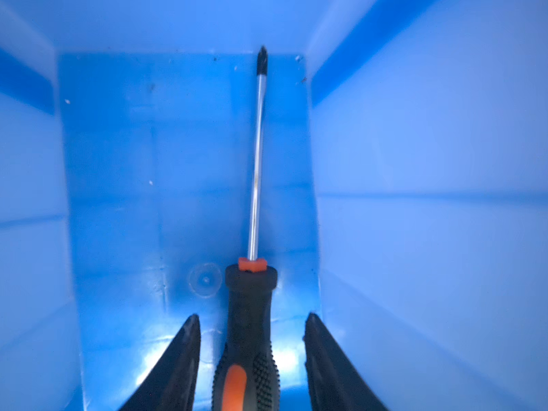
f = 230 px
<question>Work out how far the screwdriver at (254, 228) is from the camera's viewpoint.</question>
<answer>Approx. 121 mm.</answer>
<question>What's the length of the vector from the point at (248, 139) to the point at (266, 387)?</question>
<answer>Approx. 109 mm.</answer>
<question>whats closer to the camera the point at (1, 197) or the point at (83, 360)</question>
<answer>The point at (1, 197).</answer>
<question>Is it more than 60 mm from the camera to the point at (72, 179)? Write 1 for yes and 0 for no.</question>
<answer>1</answer>
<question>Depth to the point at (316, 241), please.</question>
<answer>Approx. 132 mm.</answer>
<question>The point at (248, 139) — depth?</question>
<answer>Approx. 121 mm.</answer>
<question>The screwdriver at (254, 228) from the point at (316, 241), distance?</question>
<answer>Approx. 37 mm.</answer>
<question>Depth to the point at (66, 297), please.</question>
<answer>Approx. 101 mm.</answer>
